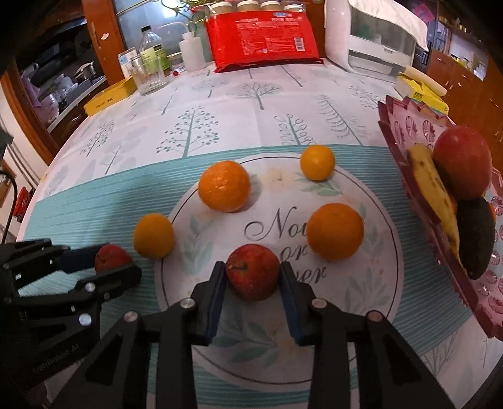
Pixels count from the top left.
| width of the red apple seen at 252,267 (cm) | 3.1 |
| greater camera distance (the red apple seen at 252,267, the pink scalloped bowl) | pink scalloped bowl |
